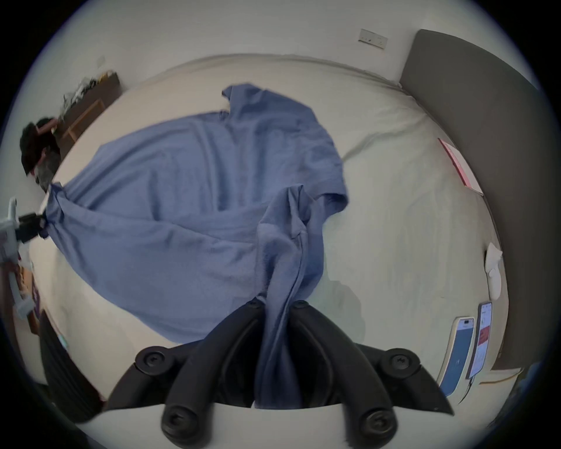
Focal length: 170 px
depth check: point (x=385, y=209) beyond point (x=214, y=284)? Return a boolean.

True

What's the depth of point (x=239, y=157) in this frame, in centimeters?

Approximately 22.3 centimeters

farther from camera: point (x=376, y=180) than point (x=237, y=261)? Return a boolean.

True

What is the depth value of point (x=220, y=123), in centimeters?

Approximately 26.3 centimeters

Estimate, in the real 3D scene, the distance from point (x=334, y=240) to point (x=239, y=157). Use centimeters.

Approximately 17.1 centimeters

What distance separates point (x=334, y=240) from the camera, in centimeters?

Approximately 18.1 centimeters

